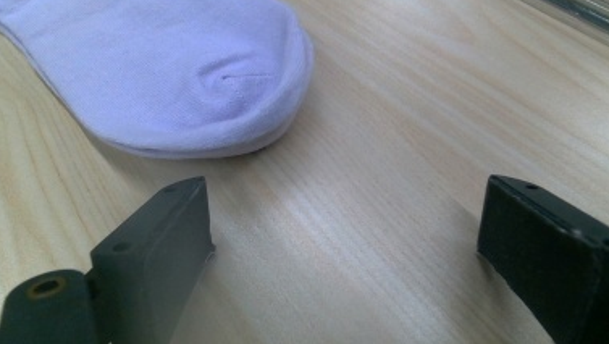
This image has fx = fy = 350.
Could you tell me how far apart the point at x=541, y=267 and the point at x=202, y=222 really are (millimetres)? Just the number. 74
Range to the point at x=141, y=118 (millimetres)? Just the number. 120
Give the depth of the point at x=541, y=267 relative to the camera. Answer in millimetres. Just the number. 65
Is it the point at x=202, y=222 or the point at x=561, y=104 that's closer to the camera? point at x=202, y=222
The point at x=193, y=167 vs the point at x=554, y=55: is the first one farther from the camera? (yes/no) no
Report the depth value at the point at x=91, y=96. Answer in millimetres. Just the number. 128
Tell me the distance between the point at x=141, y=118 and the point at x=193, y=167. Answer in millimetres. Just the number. 25
